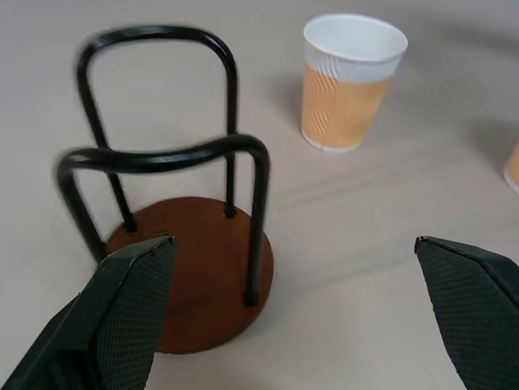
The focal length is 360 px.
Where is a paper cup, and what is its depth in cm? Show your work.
Location: (336, 68)
Endpoints: (303, 82), (388, 84)
Span in pixels = sqrt((388 - 303)**2 + (84 - 82)**2) = 85 px
Physical span ~ 6.1 cm
Distance from the camera = focal length * physical span / span in pixels = 360 * 6.1 / 85 = 25.8 cm
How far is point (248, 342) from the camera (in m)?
0.199
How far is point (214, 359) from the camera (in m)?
0.192
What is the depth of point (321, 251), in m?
0.239
